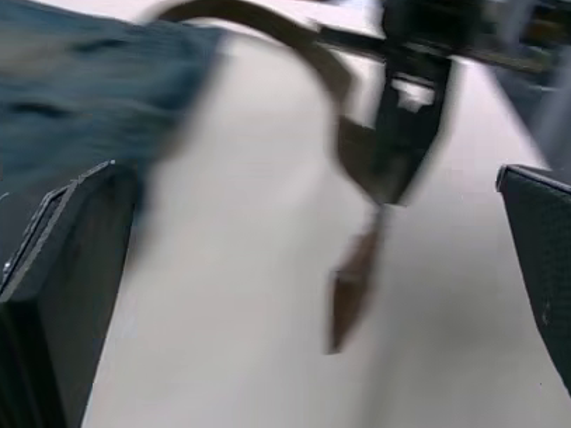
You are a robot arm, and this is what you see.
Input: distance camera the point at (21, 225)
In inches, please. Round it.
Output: Around 3 inches.
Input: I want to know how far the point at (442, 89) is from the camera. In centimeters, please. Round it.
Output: Around 26 centimeters.
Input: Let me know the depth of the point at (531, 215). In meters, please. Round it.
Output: Around 0.09 meters.
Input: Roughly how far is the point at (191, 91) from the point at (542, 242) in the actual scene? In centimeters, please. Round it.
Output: Around 39 centimeters.
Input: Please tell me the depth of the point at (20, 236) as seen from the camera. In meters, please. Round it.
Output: Around 0.07 meters.
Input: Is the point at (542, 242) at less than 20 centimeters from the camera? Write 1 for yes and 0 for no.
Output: 1
